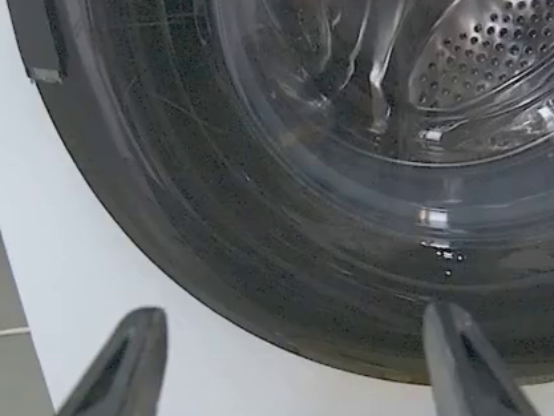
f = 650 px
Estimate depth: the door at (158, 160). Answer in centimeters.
around 36.9 cm
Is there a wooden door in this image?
no
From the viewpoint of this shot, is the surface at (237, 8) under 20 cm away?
no
